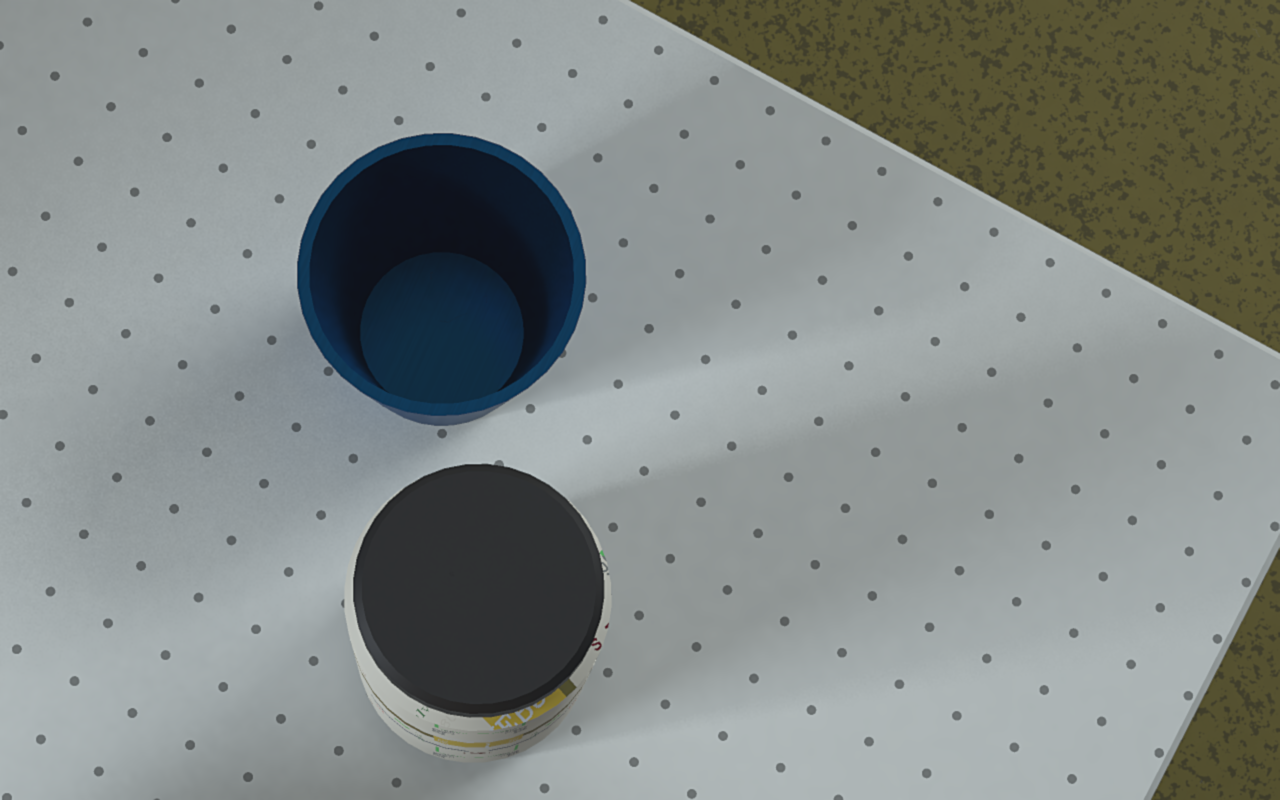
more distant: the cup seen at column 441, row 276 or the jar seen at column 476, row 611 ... the cup
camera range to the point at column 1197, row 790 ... 148.6 centimetres
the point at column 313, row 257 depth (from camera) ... 81.0 centimetres
